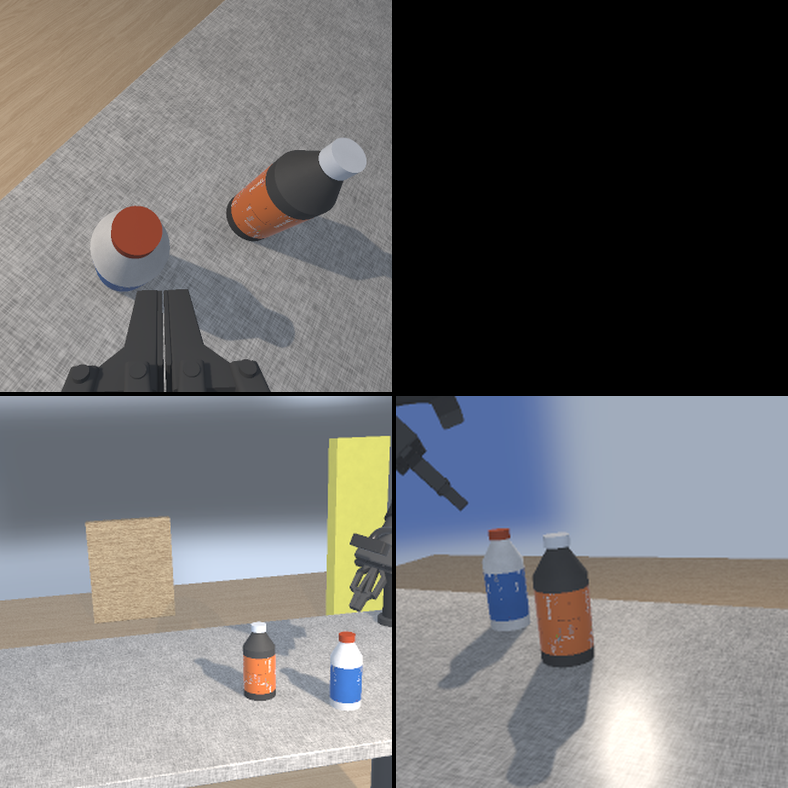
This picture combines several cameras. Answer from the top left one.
**Question:** How much more forward travel do the fingers need to be level with the bottle at pixel 133,243? A rough figure will do. Tell me briefly.
**Answer:** About 5 centimetres.

